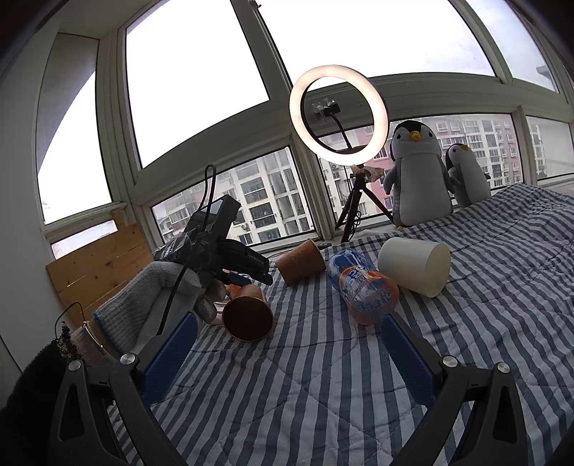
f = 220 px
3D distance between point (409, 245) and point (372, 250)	8 inches
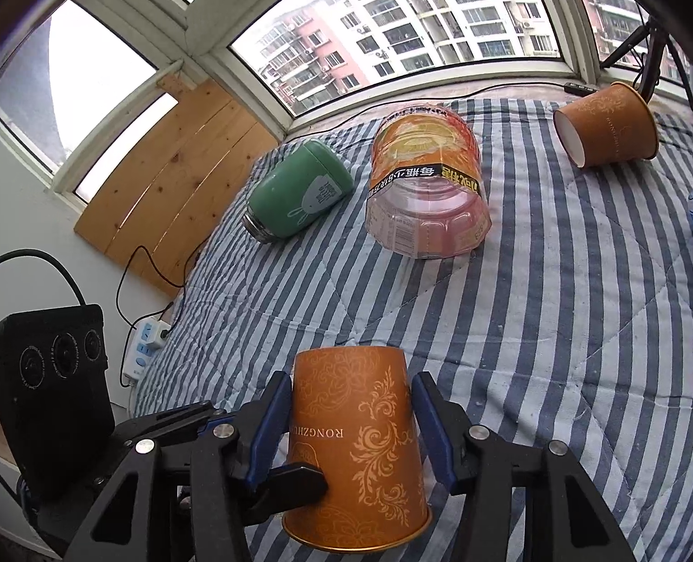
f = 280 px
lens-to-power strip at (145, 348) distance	17 inches
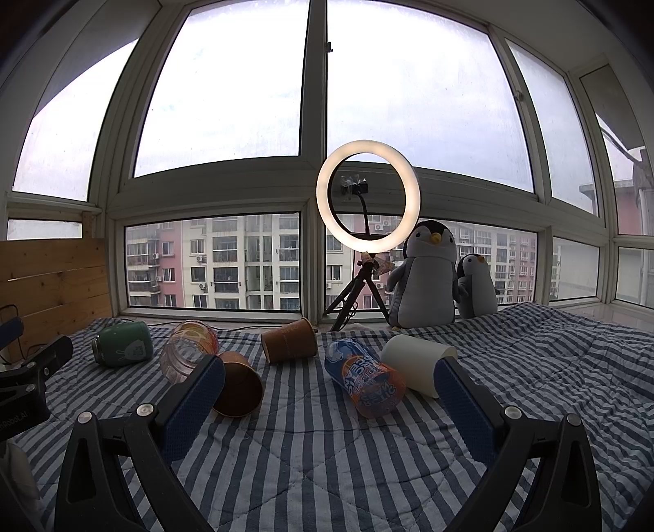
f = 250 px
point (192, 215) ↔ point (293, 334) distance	20 inches
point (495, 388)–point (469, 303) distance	15 inches
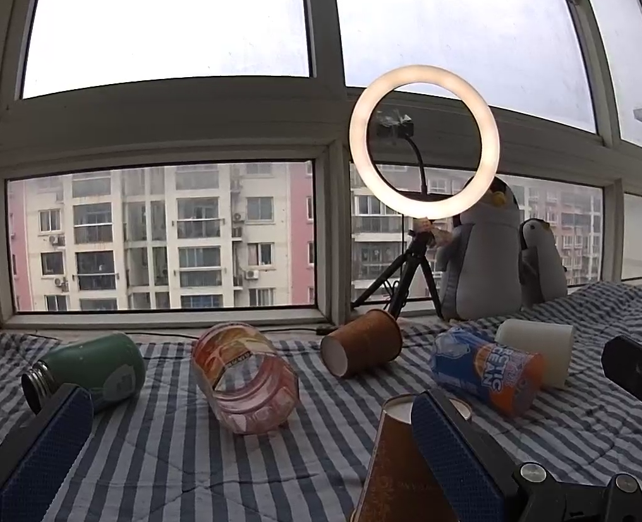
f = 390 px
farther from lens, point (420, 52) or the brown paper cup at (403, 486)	point (420, 52)
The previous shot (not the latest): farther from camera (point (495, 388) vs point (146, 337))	point (146, 337)
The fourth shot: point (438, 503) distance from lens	7 inches
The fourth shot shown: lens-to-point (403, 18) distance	30 inches
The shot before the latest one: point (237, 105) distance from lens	24 inches
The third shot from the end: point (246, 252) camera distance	15 inches
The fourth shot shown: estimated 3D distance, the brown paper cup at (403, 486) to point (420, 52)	34 inches
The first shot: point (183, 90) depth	24 inches
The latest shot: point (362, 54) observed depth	30 inches
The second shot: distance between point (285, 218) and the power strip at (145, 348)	15 inches
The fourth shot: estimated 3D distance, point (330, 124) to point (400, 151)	5 inches
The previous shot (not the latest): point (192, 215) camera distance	26 inches
